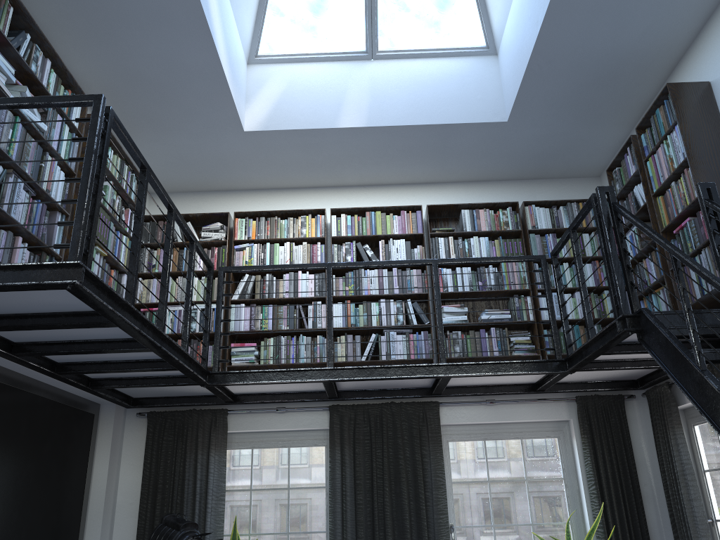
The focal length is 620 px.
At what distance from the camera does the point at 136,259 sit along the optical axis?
126 inches

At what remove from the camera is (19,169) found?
331cm

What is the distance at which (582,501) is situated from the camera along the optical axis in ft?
16.8

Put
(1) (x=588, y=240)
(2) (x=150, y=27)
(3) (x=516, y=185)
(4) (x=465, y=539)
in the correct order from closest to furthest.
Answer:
(2) (x=150, y=27), (4) (x=465, y=539), (1) (x=588, y=240), (3) (x=516, y=185)

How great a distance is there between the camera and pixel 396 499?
197 inches

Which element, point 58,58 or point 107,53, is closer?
point 58,58

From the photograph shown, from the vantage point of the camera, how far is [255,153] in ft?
18.3

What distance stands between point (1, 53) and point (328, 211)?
10.8 ft

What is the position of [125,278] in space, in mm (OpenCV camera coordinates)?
(-1785, 252, 4743)

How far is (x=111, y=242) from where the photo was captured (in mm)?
4507

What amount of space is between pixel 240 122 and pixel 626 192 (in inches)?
126

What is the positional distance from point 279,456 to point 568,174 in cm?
381

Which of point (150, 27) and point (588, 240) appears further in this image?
point (588, 240)

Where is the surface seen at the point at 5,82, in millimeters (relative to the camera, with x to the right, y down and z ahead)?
(-1850, -847, 3250)

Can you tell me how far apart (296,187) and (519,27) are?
2586 millimetres

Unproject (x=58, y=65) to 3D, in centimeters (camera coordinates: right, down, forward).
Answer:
(-185, -111, 384)

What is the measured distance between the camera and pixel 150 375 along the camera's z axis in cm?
452

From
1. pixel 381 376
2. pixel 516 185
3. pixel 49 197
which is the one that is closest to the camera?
pixel 49 197

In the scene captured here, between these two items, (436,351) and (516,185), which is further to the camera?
(516,185)

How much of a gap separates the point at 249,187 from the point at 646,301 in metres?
3.71

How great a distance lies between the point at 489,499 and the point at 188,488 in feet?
8.13

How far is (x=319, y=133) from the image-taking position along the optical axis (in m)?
5.33

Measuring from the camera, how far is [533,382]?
5305 millimetres
